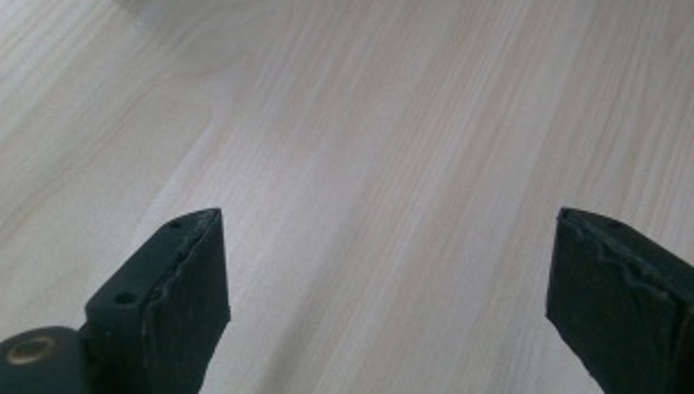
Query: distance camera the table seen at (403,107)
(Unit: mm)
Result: Its depth is about 207mm.
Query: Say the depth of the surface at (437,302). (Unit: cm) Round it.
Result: The surface at (437,302) sits about 18cm away.
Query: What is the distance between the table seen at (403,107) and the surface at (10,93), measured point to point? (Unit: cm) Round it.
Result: Just about 15cm.
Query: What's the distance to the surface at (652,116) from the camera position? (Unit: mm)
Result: Looks like 222mm.
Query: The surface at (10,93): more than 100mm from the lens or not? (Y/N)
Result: Y.
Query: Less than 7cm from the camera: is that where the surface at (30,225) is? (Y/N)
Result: N.
